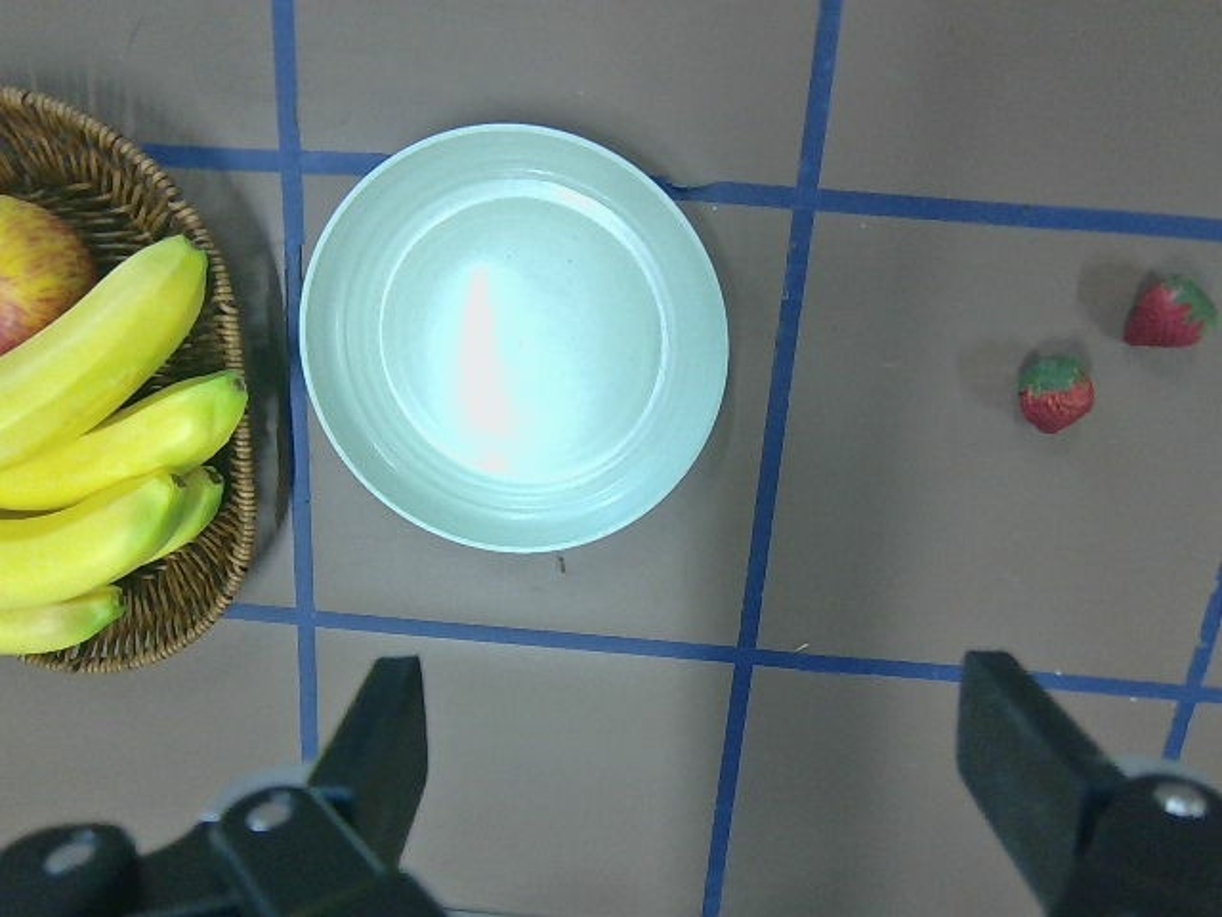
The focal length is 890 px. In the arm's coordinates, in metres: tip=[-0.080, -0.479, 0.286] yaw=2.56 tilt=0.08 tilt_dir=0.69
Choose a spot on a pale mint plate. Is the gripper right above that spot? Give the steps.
Pale mint plate: at (516, 348)
Going straight down, the gripper lands at: (675, 377)
Gap right in the image ≈ -0.076 m
Gap up in the image ≈ 0.014 m
Image right, in the arm's axes = (cos(yaw), sin(yaw)) = (cos(2.56), sin(2.56)) = (-0.836, 0.549)
Image up, in the arm's axes = (-sin(yaw), cos(yaw)) = (-0.549, -0.836)
Move = gap right × image right + gap up × image up = -0.076 × (-0.836, 0.549) + 0.014 × (-0.549, -0.836) = (0.056, -0.053) m
New position = tip + move = (-0.080, -0.479) + (0.056, -0.053) = (-0.024, -0.532) m
Distance to move = √(0.056² + (-0.053)²) = 0.077 m
Lined up (within 0.02 m)? 0.077 ≥ 0.02, so no
